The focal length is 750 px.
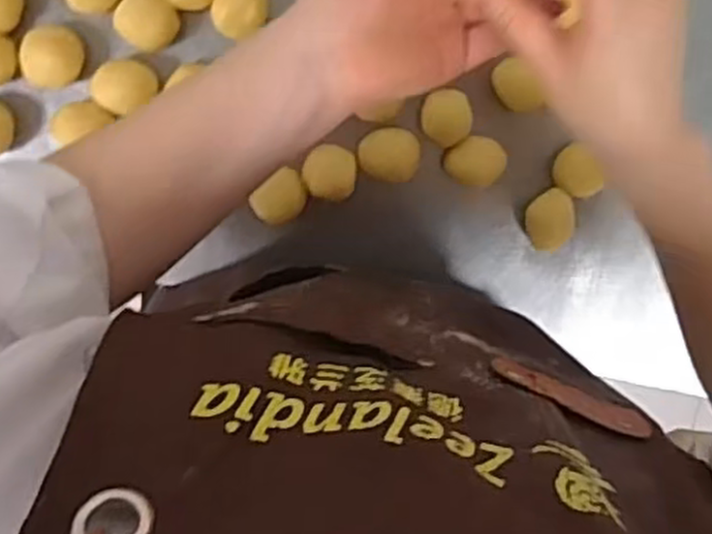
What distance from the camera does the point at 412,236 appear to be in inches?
23.96

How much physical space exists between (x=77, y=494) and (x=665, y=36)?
307 mm

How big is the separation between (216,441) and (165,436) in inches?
0.63

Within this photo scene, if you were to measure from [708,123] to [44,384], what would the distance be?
0.50 meters

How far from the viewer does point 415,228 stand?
608 millimetres

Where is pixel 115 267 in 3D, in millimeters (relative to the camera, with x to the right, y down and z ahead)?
(-110, -3, 368)

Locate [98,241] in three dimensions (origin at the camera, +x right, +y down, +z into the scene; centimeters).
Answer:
(-11.3, -1.4, 35.1)

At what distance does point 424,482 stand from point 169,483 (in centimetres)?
7.9

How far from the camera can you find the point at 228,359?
0.937 feet

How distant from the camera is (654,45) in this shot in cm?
33.6

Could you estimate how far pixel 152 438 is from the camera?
255 millimetres

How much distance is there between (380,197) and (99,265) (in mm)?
293

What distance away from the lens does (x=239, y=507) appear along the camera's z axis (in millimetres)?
244

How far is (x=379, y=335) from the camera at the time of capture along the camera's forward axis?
0.32 metres

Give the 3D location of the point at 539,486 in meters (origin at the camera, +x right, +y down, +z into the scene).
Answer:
(0.063, 0.072, 0.262)

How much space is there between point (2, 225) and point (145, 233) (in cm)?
6.0

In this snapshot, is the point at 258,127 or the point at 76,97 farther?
the point at 76,97

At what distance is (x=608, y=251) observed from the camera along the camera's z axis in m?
0.60

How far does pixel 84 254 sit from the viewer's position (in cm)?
34.8
